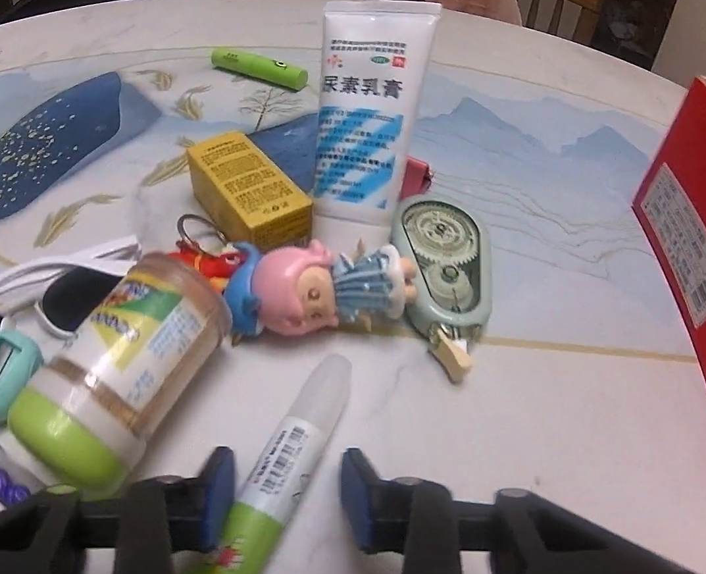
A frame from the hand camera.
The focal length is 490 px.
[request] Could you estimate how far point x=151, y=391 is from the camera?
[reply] about 14.1cm
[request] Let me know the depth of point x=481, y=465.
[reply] about 17.3cm
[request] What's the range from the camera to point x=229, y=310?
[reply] about 17.4cm
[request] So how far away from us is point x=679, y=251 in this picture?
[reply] about 24.8cm
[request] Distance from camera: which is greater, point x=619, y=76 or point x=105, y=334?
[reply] point x=619, y=76
